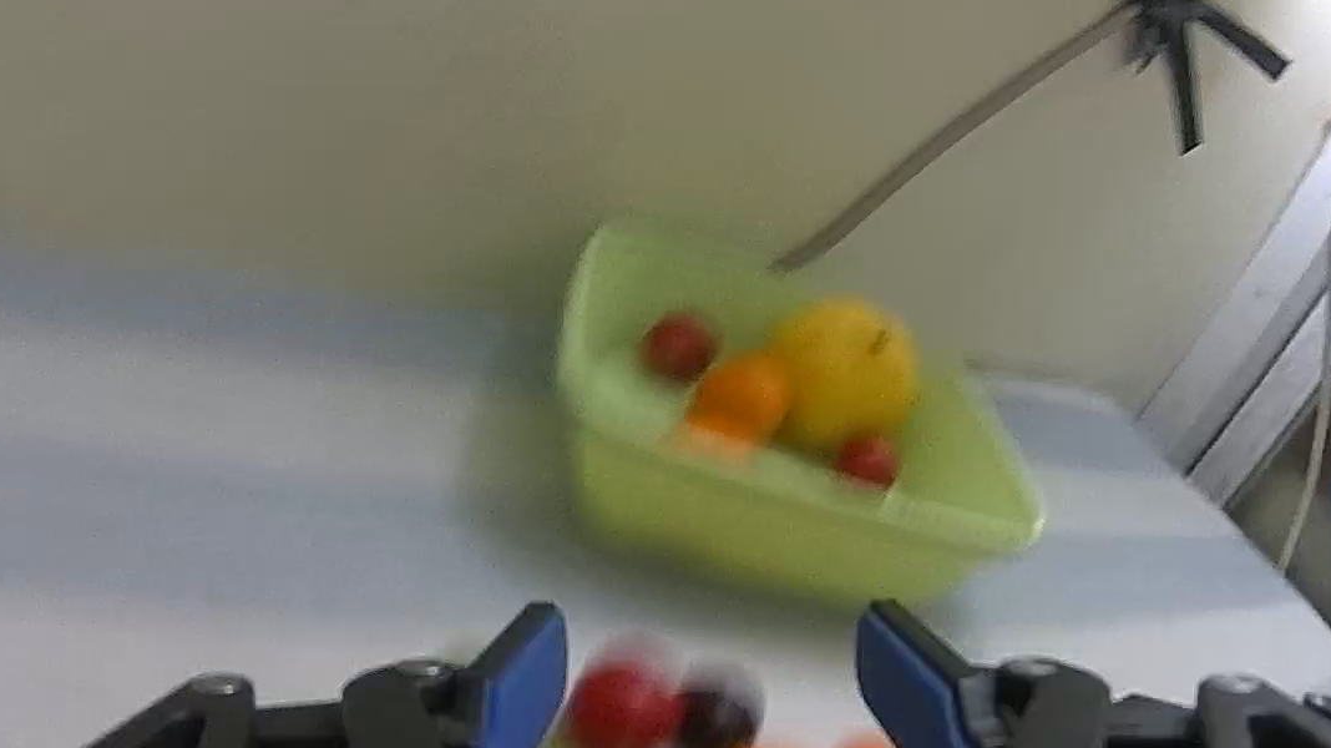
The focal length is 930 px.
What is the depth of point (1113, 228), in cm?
53.5
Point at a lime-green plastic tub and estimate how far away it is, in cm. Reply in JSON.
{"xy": [769, 516], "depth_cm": 27.6}
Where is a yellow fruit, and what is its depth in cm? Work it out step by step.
Position in the image: (845, 353)
Endpoints: (835, 298), (855, 436)
Span in pixels = √((855 - 835)² + (436 - 298)²) = 139 px
Real span ≈ 5.9 cm
Distance from the camera = focal length · real span / span in pixels = 930 · 5.9 / 139 = 39.5 cm
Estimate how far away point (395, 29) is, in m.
0.306
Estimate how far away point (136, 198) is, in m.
0.300
